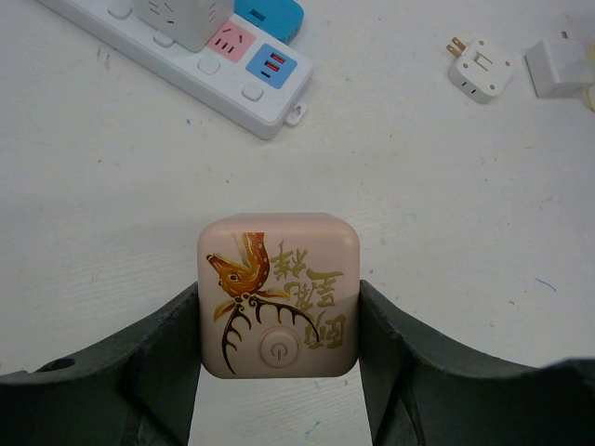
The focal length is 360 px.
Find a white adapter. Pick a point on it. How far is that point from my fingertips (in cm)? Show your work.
Where the fingertips would meet: at (283, 286), depth ≈ 14.8 cm
White adapter: at (480, 72), depth ≈ 37.2 cm
Ahead = object depth - fingertip depth = 37.2 - 14.8 = 22.4 cm
Right of the fingertips ≈ 19.1 cm
Down from the fingertips ≈ -18.4 cm
Total distance = √(ahead² + right² + down²) = √(22.4² + 19.1² + (-18.4)²) = 34.7 cm
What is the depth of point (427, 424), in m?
0.067
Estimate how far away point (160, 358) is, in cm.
9.2
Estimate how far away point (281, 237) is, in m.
0.121
